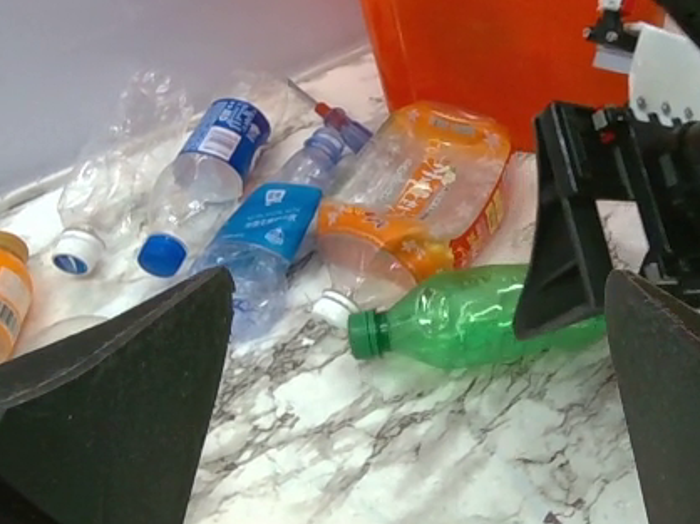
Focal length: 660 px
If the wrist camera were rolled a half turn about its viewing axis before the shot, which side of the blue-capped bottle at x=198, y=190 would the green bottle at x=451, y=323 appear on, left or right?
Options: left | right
left

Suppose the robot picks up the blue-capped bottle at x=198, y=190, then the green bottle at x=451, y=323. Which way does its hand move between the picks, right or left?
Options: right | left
right

